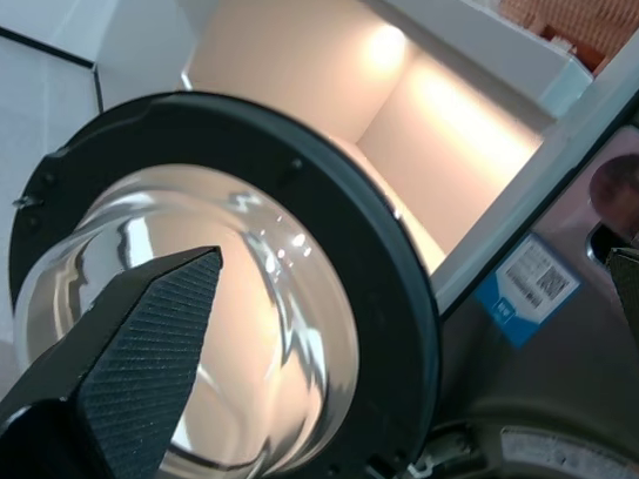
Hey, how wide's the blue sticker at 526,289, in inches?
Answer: 3 in.
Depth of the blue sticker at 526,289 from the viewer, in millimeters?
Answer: 369 mm.
